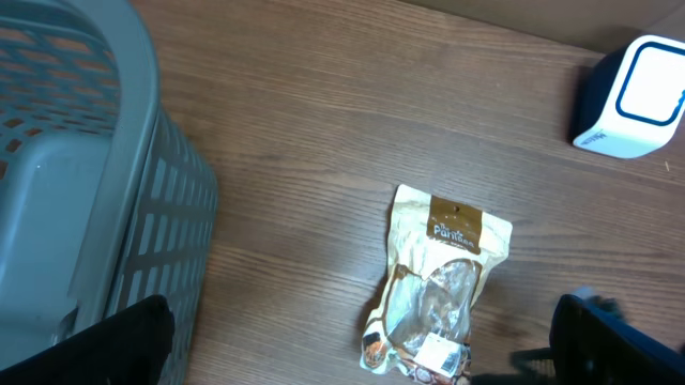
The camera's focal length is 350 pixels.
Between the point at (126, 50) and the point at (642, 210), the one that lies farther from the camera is the point at (642, 210).
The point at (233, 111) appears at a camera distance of forty-five centimetres.
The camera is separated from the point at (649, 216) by forty-five centimetres.
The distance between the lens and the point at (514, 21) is forty-seven centimetres.
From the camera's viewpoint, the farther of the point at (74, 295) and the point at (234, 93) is the point at (234, 93).
